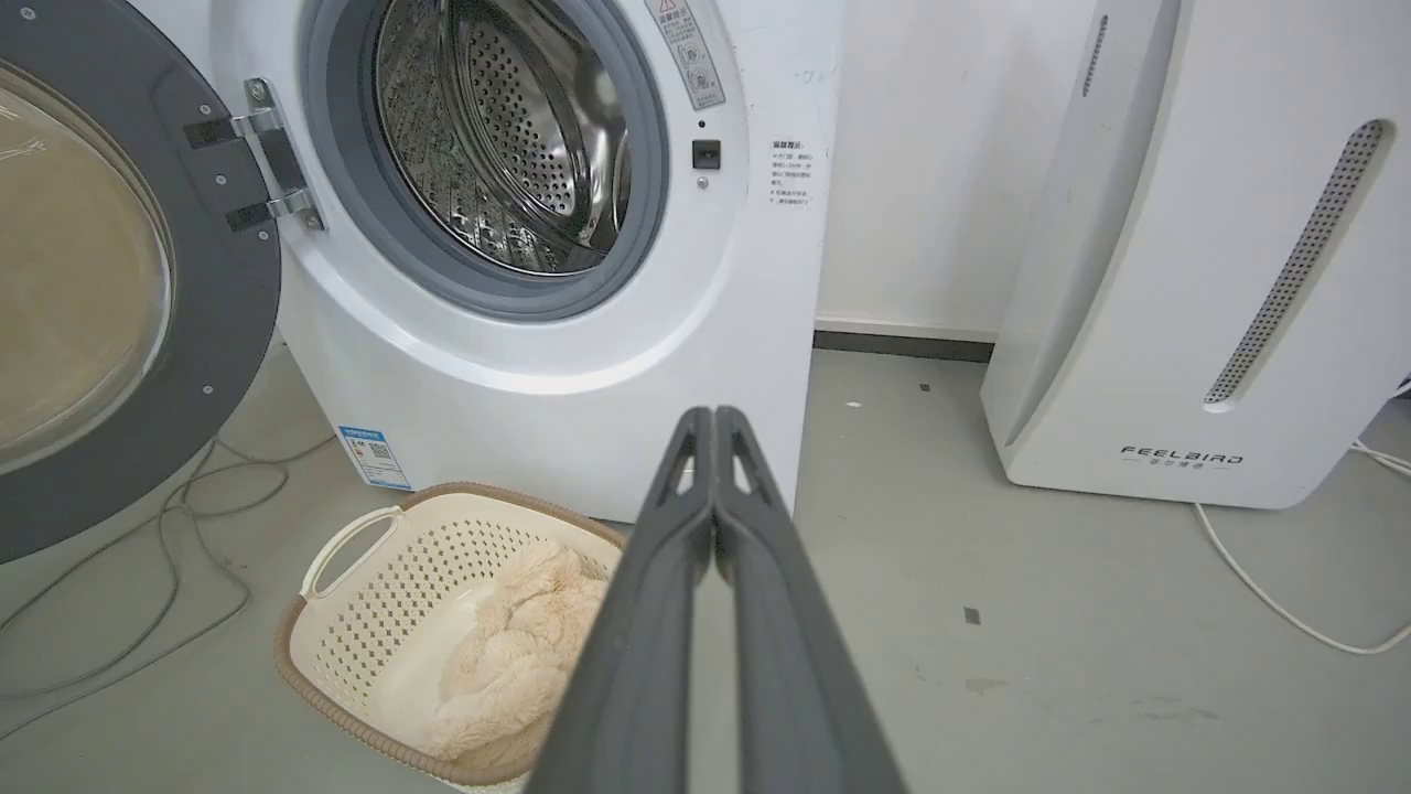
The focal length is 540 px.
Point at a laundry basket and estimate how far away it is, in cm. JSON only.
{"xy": [375, 624], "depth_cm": 55.7}
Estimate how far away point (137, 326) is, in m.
0.427
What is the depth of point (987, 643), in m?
0.591
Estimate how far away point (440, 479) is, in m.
0.725
